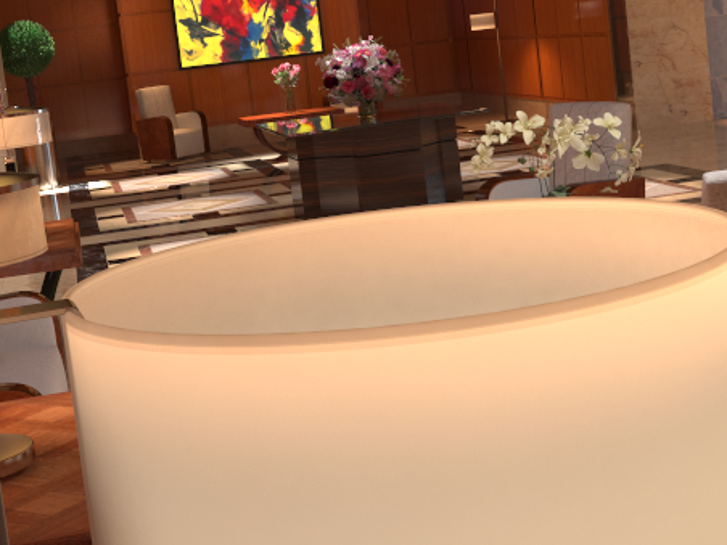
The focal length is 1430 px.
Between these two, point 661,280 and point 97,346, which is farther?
point 97,346

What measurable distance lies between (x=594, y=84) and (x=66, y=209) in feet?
20.6

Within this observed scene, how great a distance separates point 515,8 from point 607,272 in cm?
1848

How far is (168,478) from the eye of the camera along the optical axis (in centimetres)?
53

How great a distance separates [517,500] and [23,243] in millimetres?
2750

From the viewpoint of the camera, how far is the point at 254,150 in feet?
60.9

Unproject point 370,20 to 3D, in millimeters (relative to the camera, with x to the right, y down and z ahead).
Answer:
(111, -3876, 21672)

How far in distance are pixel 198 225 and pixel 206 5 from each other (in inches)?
309

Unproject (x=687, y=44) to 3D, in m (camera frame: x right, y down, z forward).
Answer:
(3.56, -2.51, 15.49)

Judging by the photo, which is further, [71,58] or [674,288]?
[71,58]

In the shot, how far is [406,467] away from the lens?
0.50 m

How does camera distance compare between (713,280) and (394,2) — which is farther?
(394,2)

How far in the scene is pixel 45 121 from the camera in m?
7.19

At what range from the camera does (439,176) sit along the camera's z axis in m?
11.4

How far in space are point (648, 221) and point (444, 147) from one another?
10.8 m

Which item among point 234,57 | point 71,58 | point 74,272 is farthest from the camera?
point 71,58

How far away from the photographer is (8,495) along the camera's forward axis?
3132 millimetres

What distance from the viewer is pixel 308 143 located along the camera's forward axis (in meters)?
11.2

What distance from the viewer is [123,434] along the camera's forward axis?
548 mm

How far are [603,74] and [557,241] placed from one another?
51.5 feet

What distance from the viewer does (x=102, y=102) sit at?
21.0 m

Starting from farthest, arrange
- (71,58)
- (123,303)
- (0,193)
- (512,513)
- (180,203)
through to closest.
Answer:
1. (71,58)
2. (180,203)
3. (0,193)
4. (123,303)
5. (512,513)

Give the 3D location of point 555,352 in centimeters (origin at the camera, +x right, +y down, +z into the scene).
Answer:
(7, 3, 50)
